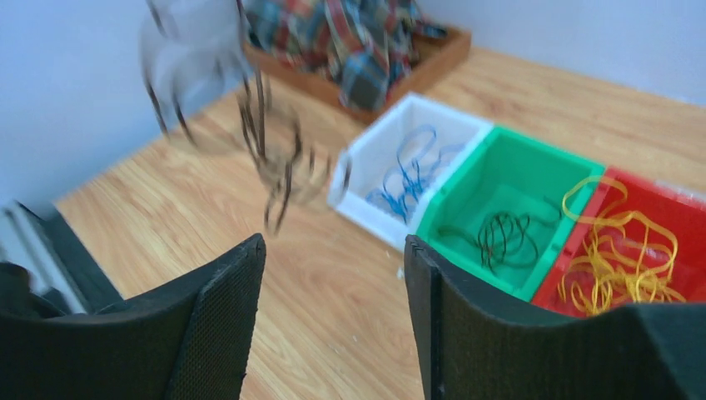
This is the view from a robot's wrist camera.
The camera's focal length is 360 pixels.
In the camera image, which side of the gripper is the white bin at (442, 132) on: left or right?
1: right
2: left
1: right
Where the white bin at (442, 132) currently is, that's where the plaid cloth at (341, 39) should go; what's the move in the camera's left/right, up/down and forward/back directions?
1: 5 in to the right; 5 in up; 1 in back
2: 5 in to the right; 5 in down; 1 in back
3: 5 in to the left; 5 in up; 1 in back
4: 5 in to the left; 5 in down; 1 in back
2: 5 in to the right; 5 in down; 1 in back
